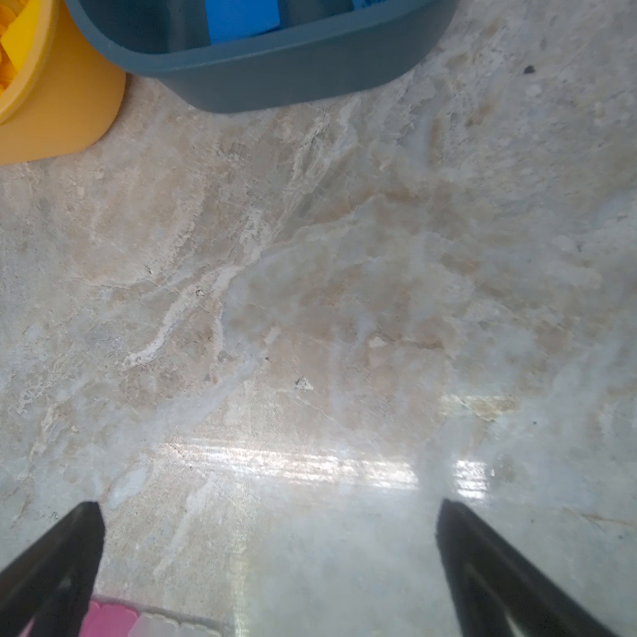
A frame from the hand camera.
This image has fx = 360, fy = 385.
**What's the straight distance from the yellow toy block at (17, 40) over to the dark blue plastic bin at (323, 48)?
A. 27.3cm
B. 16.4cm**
B

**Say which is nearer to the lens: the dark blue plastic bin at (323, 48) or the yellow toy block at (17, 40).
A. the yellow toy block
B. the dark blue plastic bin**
B

